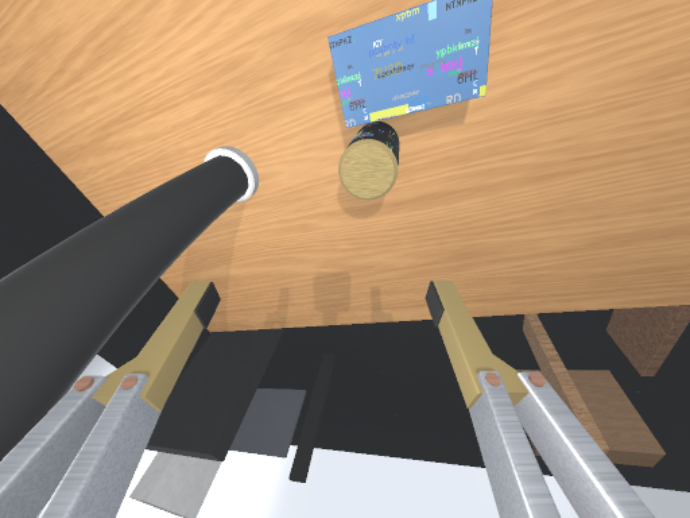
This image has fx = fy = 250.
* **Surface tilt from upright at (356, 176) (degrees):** 90°
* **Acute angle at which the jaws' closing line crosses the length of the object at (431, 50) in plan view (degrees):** 14°
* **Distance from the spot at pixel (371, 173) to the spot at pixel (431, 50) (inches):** 5.0 inches
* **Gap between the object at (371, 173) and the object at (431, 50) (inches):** 0.3 inches
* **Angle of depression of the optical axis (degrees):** 52°
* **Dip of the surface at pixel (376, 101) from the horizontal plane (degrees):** 0°
